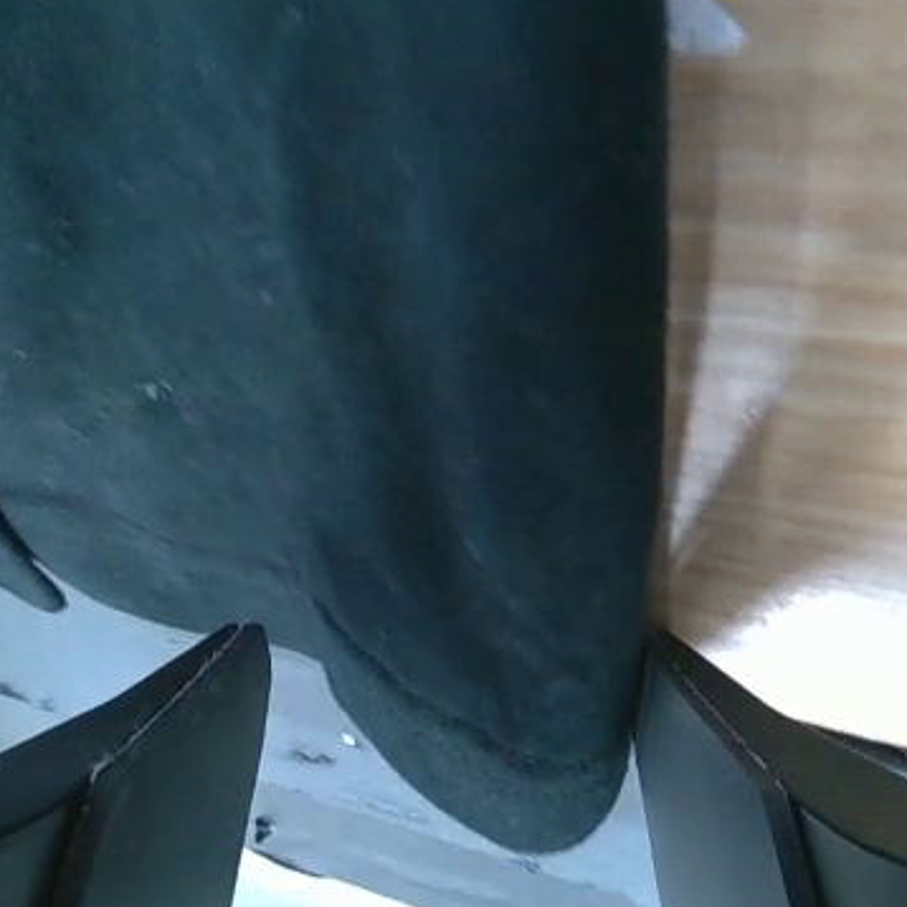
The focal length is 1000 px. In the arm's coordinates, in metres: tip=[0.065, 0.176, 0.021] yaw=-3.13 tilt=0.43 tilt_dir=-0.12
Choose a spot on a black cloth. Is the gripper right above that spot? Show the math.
Black cloth: pixel (264, 219)
Going straight down, the gripper lands at: (443, 648)
Error right in the image ~ -0.022 m
Error up in the image ~ 0.065 m
Image right, in the arm's axes = (cos(yaw), sin(yaw)) = (cos(-3.13), sin(-3.13)) = (-1.000, -0.012)
Image up, in the arm's axes = (-sin(yaw), cos(yaw)) = (0.012, -1.000)
Move = error right * image right + error up * image up = -0.022 * (-1.000, -0.012) + 0.065 * (0.012, -1.000) = (0.023, -0.065) m
Target = tip + move = (0.065, 0.176) + (0.023, -0.065) = (0.088, 0.111) m
Distance to move = sqrt(0.023**2 + (-0.065)**2) = 0.069 m
Lined up (within 0.02 m)? 0.069 >= 0.02, so no
